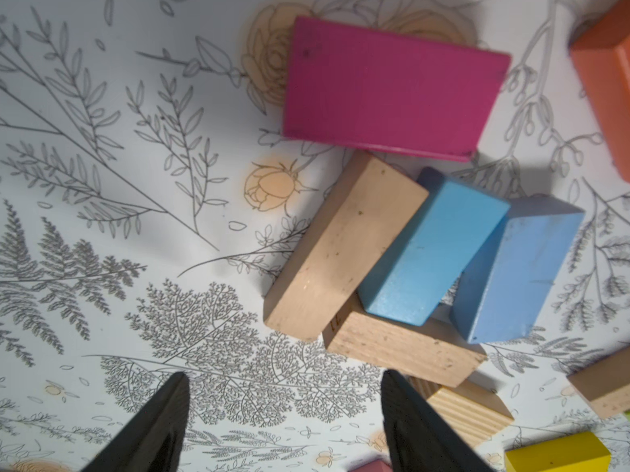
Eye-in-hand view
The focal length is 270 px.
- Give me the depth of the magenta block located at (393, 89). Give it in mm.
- ~76 millimeters
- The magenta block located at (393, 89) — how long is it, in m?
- ~0.060 meters
